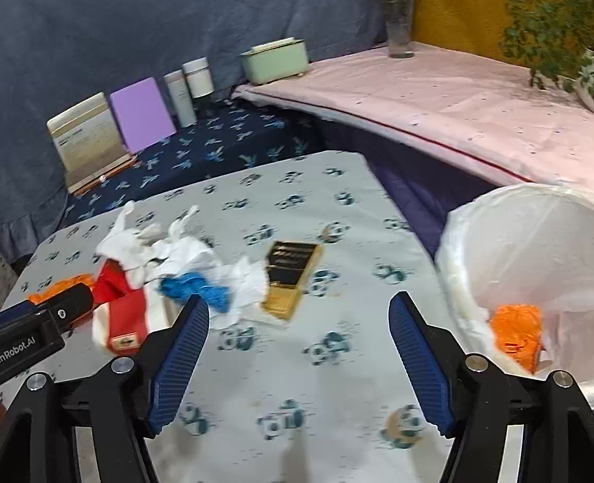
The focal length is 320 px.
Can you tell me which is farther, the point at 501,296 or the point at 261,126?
the point at 261,126

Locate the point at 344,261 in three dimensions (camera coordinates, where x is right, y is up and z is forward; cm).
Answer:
(4.8, -2.1, 32.3)

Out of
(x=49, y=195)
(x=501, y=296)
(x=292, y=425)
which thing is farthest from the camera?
(x=49, y=195)

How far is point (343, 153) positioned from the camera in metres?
0.521

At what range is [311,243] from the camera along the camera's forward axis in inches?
14.09

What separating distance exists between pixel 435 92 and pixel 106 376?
728 mm

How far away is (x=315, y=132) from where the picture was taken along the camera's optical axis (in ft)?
2.809

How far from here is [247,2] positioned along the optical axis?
833mm

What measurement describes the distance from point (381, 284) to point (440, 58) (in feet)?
3.128

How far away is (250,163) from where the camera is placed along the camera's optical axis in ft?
2.597

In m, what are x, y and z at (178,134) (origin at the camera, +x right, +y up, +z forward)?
(-0.363, 0.320, 0.900)

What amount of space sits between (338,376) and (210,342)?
4.75 inches

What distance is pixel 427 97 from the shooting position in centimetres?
58.0

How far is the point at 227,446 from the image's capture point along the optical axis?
0.201 m

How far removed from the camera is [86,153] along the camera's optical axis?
813 mm

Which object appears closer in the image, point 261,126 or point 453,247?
point 453,247

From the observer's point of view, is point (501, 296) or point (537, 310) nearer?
point (537, 310)

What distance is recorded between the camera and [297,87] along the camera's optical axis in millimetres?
763

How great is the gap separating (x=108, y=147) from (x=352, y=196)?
827 millimetres

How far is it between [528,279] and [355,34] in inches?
43.26

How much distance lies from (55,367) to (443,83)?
890 millimetres

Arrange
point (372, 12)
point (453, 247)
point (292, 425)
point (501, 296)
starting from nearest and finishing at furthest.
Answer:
point (292, 425), point (453, 247), point (501, 296), point (372, 12)

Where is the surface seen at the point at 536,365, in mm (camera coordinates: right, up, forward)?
(334, -182, 336)
